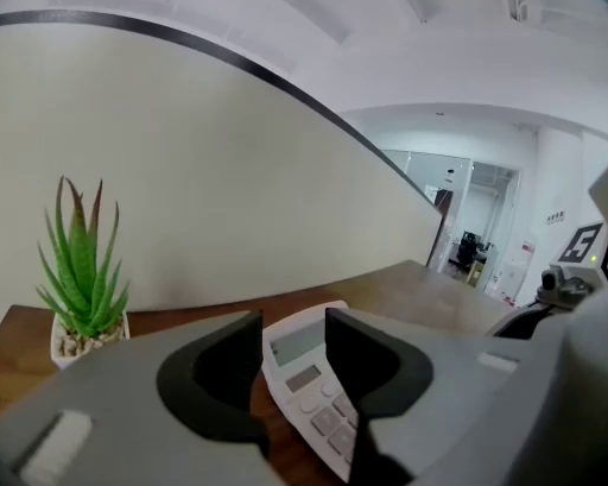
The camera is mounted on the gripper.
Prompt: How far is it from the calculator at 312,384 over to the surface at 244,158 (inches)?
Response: approx. 8.0 inches

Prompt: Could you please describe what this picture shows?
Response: A gripper's dark jaws are over a white calculator on a brown wooden table, with a potted green plant to the left, a pale partition behind, and a white office space in the background.

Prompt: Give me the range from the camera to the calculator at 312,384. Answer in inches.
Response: approx. 4.6 inches

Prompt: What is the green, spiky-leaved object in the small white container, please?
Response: A potted succulent-like plant

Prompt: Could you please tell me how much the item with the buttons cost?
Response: I can't tell its price from the photo.

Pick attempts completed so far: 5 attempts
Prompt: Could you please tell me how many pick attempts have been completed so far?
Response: 5 attempts

